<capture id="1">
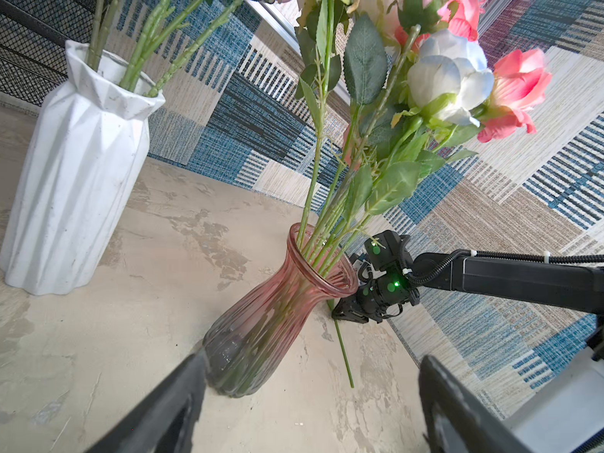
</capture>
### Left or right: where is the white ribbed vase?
left

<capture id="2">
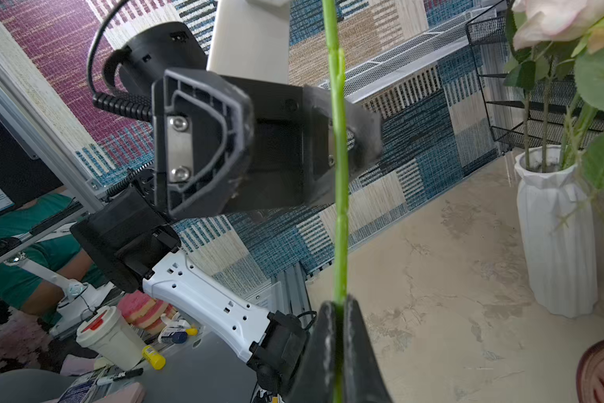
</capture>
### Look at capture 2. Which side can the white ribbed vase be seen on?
right

